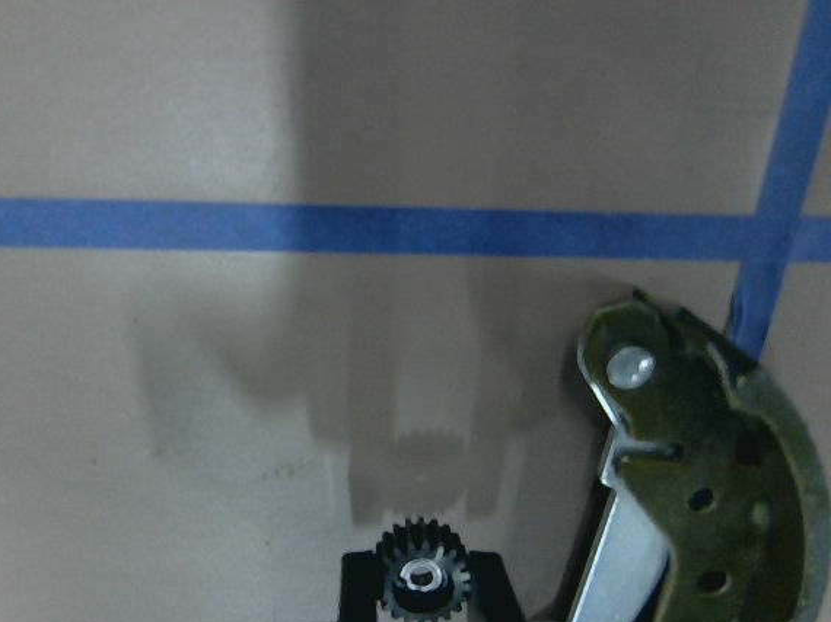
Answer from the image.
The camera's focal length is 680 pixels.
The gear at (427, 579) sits 15.2 centimetres from the camera.
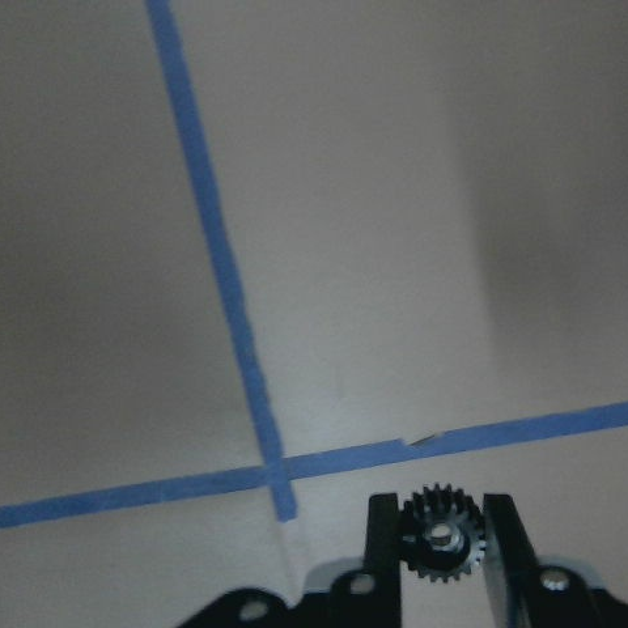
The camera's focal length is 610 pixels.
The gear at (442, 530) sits 14.5 centimetres from the camera.
